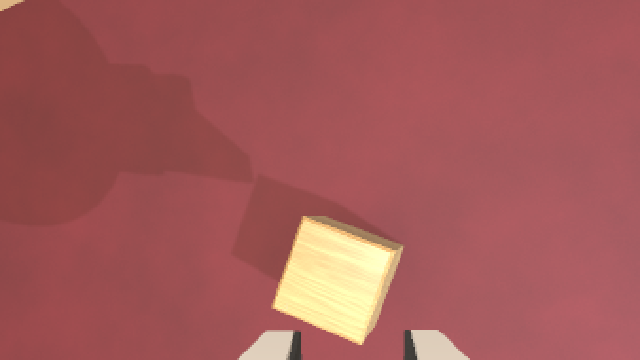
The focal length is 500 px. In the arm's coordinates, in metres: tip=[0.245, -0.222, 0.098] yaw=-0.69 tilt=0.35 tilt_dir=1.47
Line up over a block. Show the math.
Block: at (337, 277)
Going straight down, the gripper lands at: (397, 288)
Error right in the image: about -0.020 m
Error up in the image: about 0.010 m
Image right, in the arm's axes = (cos(yaw), sin(yaw)) = (cos(-0.69), sin(-0.69)) = (0.771, -0.637)
Image up, in the arm's axes = (-sin(yaw), cos(yaw)) = (0.637, 0.771)
Move = error right * image right + error up * image up = -0.020 * (0.771, -0.637) + 0.010 * (0.637, 0.771) = (-0.009, 0.020) m
Goal = tip + move = (0.245, -0.222) + (-0.009, 0.020) = (0.236, -0.202) m
Distance to move = sqrt((-0.009)^2 + 0.020^2) = 0.022 m
Lined up before moving (within 0.02 m)? 0.022 >= 0.02, so no
